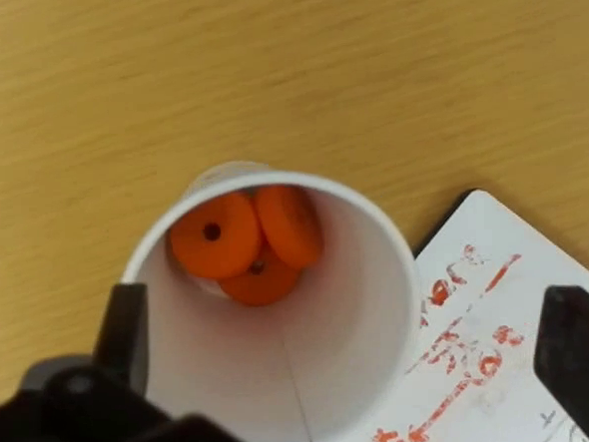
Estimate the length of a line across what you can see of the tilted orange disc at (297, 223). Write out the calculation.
Physical span ≈ 2.4 cm
Edges: (263, 235), (317, 217)
Apparent span = √((317 − 263)² + (235 − 217)²) = 57 px
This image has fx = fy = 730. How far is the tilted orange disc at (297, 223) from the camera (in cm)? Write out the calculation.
Depth = focal length × physical span / apparent span = 730 × 2.4 / 57 = 30.7 cm
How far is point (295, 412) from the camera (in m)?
0.238
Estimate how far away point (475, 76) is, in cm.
30.4
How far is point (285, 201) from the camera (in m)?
0.298
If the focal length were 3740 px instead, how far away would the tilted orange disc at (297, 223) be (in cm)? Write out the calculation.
Depth = focal length × physical span / apparent span = 3740 × 2.4 / 57 = 157.5 cm
